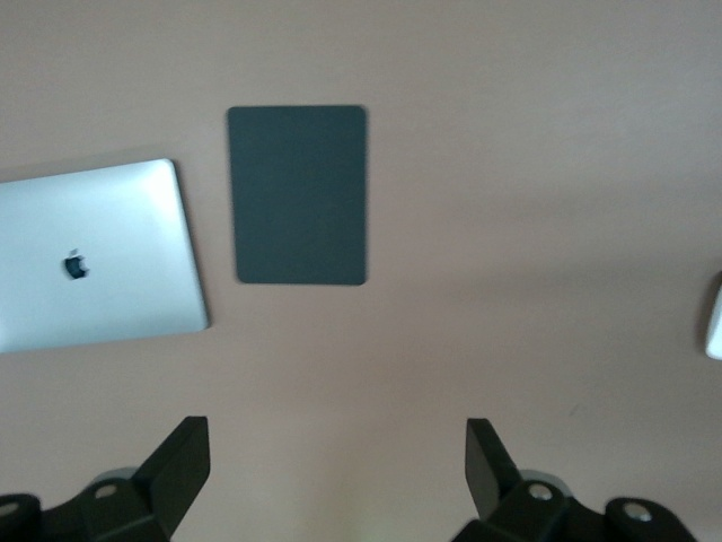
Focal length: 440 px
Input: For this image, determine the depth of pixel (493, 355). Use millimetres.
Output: Roughly 549mm
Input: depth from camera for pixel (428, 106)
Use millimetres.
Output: Roughly 489mm
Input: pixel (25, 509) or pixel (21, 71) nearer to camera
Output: Pixel (25, 509)
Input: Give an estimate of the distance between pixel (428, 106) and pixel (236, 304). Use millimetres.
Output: Roughly 330mm
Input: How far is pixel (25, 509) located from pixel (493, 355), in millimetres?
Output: Roughly 514mm
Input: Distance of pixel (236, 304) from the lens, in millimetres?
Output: Roughly 551mm
